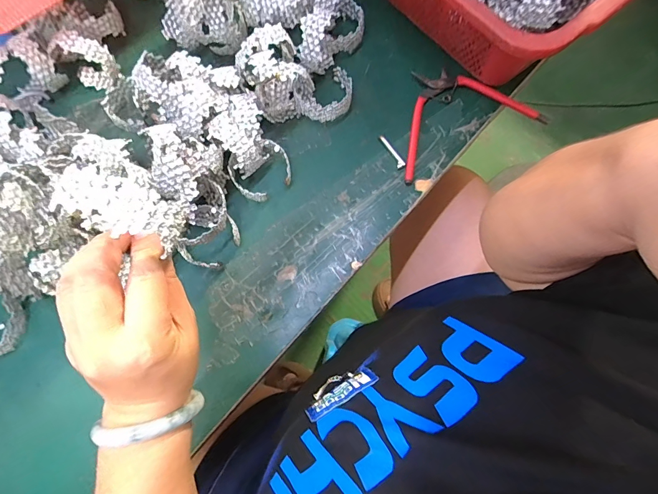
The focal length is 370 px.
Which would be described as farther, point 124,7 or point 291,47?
point 124,7

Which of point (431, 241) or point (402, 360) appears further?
point (431, 241)

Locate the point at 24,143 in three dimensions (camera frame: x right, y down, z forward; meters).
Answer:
(-0.292, -0.099, 0.354)

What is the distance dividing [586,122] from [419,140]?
1.023 m

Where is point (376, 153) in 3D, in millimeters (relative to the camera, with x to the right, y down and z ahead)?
(51, -101, 398)

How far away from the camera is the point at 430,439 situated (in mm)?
195

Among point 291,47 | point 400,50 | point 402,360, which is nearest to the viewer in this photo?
point 402,360

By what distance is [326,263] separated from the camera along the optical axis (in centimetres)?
37.0

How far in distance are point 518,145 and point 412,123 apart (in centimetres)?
94.0

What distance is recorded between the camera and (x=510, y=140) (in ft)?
3.800

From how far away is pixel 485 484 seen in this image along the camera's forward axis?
17.1 centimetres

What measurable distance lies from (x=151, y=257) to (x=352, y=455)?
0.160 meters

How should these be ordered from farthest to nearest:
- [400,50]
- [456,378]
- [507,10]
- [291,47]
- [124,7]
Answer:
[124,7]
[400,50]
[291,47]
[507,10]
[456,378]

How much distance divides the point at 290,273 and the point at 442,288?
0.224 m

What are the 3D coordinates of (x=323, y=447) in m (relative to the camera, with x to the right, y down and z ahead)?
(-0.003, 0.119, 0.220)

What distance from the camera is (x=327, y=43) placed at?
0.410 m

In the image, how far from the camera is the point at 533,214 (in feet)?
0.628

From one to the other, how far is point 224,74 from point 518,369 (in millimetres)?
352

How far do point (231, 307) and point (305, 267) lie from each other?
0.270 feet

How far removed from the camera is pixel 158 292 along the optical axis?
205 mm

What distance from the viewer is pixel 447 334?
25.1 cm

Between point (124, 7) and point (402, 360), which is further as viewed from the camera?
point (124, 7)

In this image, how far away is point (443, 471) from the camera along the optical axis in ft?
0.599
